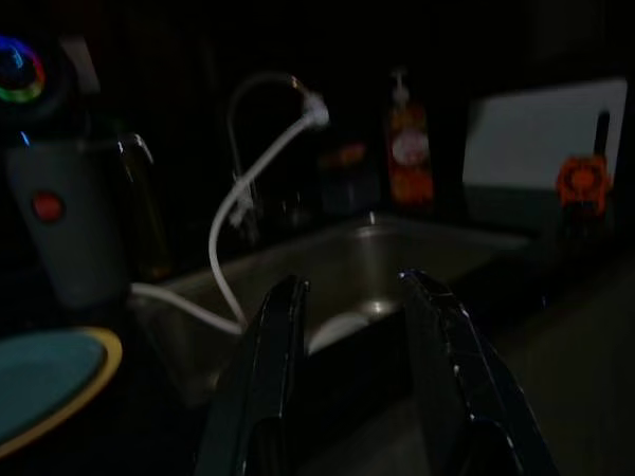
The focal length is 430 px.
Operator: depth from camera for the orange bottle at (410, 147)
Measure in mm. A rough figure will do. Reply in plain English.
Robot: Close to 866 mm.
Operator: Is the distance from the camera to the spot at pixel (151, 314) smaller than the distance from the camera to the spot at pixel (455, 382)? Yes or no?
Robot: no
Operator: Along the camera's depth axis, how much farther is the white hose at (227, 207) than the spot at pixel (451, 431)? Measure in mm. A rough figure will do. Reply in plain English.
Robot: It's 585 mm deeper.
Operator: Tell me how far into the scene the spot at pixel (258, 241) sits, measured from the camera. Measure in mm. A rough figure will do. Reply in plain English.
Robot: The depth is 829 mm.
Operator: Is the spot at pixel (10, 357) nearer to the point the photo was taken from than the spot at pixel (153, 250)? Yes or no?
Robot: yes
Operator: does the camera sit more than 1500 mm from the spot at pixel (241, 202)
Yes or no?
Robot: no
